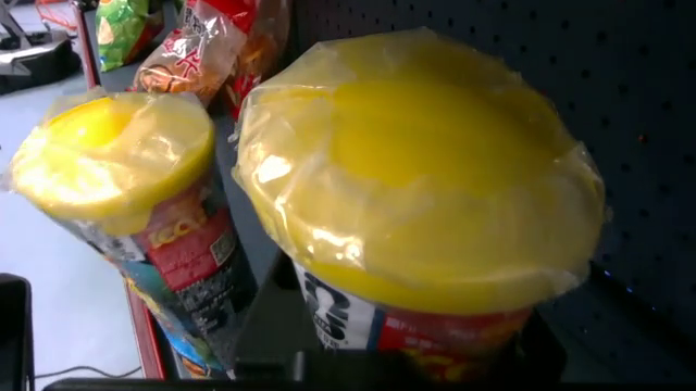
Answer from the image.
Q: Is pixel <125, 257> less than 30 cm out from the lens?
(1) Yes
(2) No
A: (1)
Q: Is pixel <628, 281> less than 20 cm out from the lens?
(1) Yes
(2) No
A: (2)
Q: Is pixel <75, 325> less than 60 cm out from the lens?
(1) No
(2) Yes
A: (1)
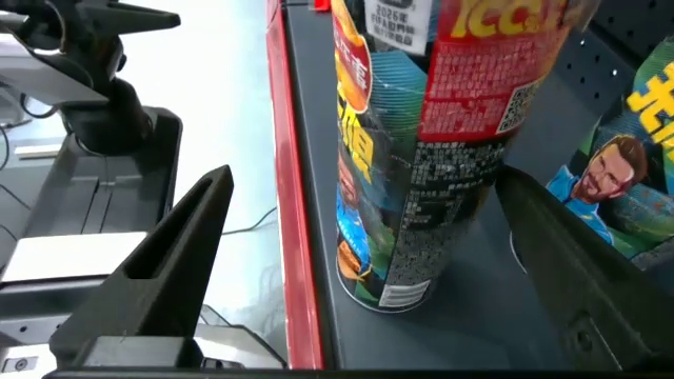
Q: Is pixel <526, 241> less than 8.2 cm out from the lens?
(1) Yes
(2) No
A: (2)
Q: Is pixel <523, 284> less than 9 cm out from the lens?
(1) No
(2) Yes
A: (1)
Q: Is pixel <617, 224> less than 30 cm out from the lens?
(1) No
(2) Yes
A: (2)
